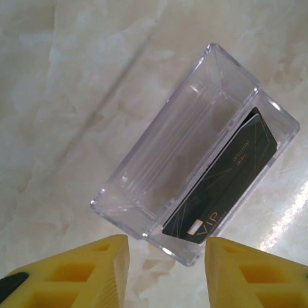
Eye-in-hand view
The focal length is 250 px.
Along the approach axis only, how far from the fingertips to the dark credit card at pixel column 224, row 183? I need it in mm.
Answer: 61 mm
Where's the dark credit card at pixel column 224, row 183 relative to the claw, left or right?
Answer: right
